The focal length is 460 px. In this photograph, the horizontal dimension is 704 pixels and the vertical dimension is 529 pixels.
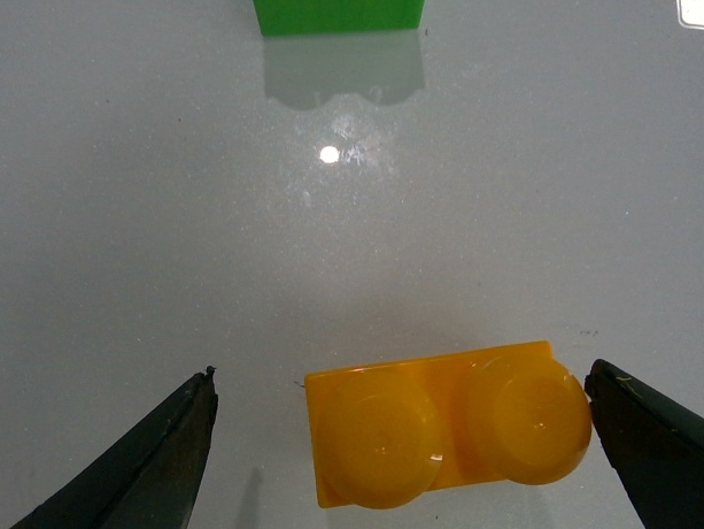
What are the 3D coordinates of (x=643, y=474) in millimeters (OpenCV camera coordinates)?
(54, 39, 84)

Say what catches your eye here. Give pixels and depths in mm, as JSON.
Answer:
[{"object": "block", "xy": [446, 423], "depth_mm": 100}]

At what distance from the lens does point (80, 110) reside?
17.5cm

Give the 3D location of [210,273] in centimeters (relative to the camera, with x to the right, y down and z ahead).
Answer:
(-4.9, 0.3, 16.0)

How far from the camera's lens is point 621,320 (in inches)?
6.28

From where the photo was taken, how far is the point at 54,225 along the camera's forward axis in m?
0.16

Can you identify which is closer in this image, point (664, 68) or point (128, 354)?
point (128, 354)

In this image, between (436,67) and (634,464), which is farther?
(436,67)

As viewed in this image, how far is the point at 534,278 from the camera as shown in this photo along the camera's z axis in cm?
16.2

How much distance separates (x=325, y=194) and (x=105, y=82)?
0.325 feet

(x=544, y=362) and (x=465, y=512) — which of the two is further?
(x=465, y=512)

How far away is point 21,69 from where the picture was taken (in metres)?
0.18

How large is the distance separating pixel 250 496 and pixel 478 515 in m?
0.07

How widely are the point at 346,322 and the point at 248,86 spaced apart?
100 millimetres

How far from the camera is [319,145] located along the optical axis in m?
0.17

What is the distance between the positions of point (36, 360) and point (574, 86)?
22.3 centimetres

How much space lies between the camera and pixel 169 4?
188mm

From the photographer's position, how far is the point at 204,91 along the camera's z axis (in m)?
0.18
